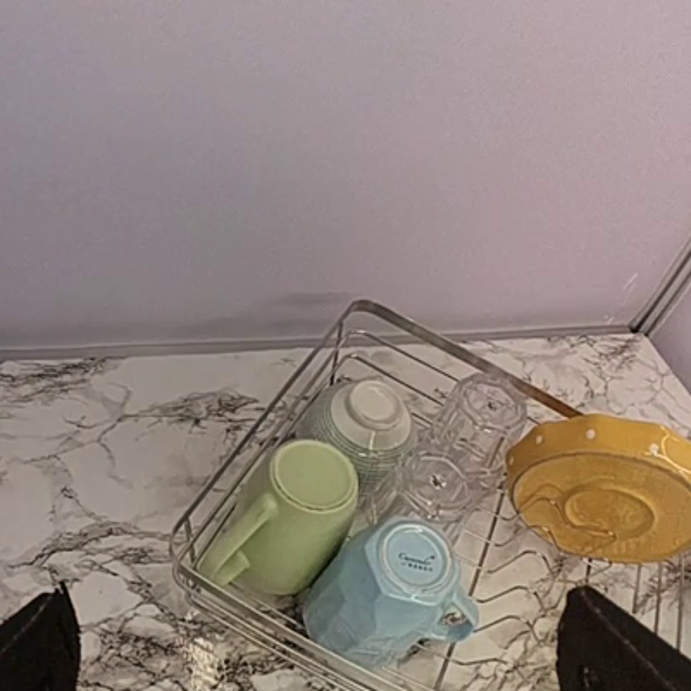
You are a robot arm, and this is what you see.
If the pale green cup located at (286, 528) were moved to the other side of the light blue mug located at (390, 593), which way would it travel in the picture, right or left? right
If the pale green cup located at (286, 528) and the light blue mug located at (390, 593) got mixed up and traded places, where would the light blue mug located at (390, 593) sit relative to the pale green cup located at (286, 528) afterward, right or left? left
